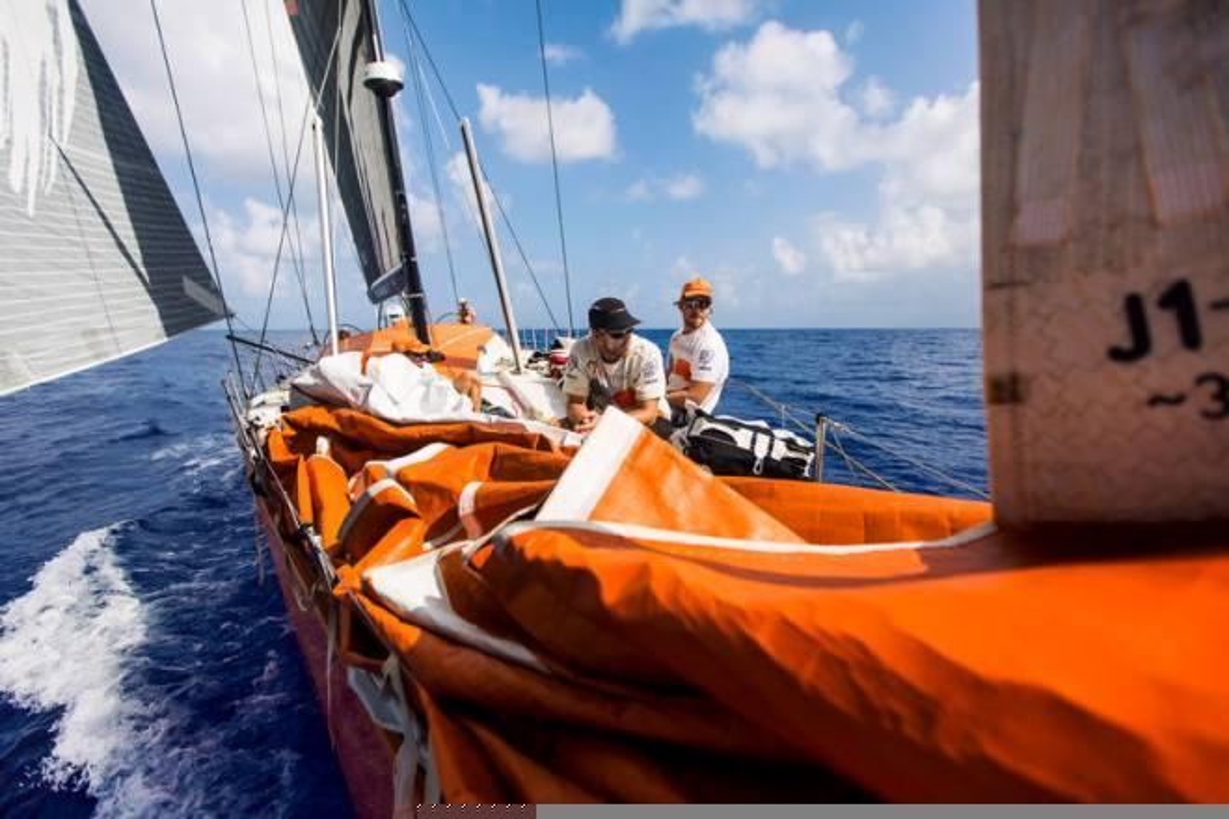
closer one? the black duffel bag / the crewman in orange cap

black duffel bag

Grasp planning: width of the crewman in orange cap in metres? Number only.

0.43

